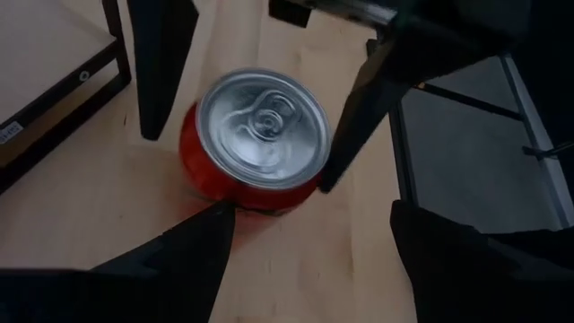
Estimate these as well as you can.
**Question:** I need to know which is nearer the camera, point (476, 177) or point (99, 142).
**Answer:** point (99, 142)

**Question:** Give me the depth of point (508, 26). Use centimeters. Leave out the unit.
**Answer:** 10

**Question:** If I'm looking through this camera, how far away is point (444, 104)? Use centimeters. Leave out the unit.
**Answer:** 167

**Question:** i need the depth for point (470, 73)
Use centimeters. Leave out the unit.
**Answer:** 189

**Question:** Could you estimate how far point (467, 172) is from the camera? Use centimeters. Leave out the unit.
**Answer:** 151

